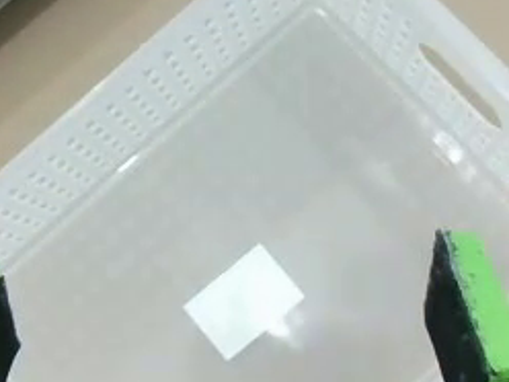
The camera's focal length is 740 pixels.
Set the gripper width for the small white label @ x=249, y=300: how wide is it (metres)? I'd put it at 0.050 metres.
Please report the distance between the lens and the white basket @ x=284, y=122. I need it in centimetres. Roughly 38.6 centimetres from the viewpoint.
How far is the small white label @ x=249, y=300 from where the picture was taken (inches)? Depth: 14.3 inches.
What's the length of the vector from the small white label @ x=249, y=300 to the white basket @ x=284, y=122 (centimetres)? Roughly 9.4 centimetres in a straight line.
